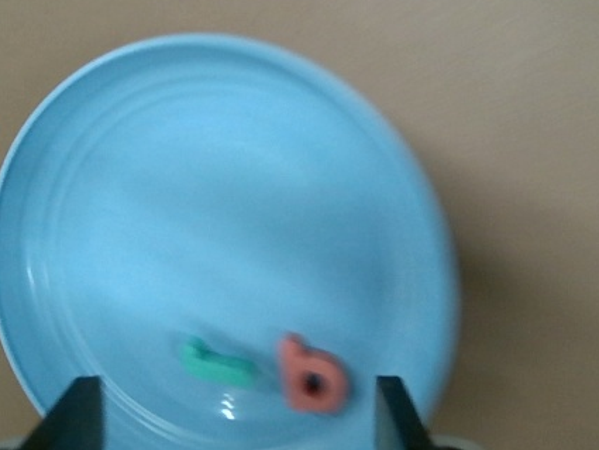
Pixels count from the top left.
[request] How far ahead of the fingertips is the blue plate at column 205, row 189, measured along the gripper's pointing direction?
[reply] 72 mm
[request] Lining up with the blue plate — what's the left/right and up/down move for the gripper?
[reply] 19 mm left, 55 mm up
